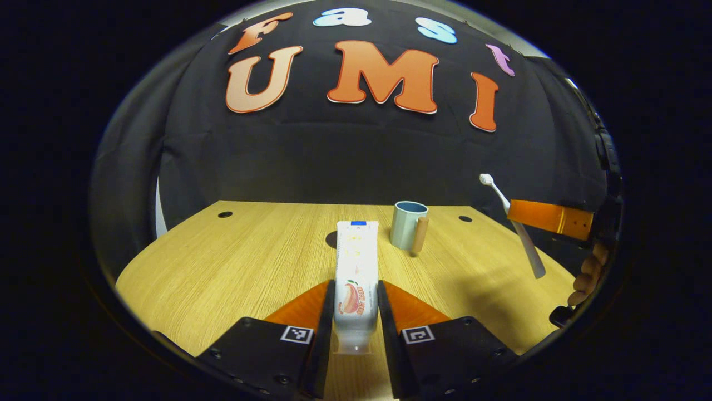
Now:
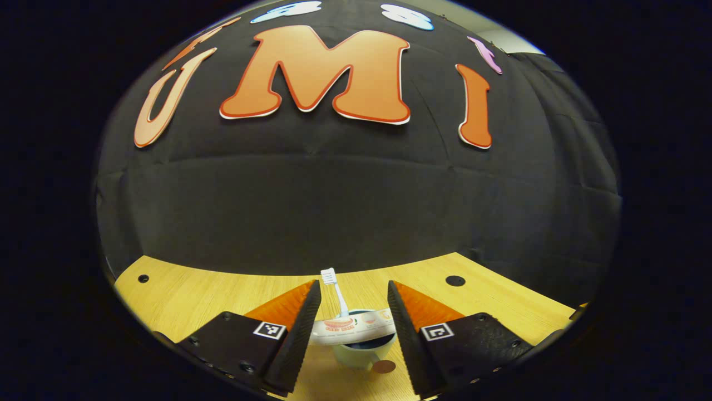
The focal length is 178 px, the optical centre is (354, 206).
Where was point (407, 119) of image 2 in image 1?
[435, 111]
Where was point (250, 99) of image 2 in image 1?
[347, 93]
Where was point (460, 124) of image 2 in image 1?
[471, 114]
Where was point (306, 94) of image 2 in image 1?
[380, 94]
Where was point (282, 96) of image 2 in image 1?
[366, 93]
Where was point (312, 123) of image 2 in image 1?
[382, 109]
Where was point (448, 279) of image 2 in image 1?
[460, 217]
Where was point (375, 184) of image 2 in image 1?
[416, 146]
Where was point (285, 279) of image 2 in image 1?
[353, 204]
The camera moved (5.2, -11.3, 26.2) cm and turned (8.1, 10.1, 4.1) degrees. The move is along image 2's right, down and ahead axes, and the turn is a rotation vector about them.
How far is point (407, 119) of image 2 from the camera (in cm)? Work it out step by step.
Match in image 1: (435, 111)
Lens distortion: too large to triangulate
Depth ≈ 31.7 cm
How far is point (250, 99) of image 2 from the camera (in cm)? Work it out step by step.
Match in image 1: (347, 93)
Lens distortion: too large to triangulate
Depth ≈ 22.6 cm
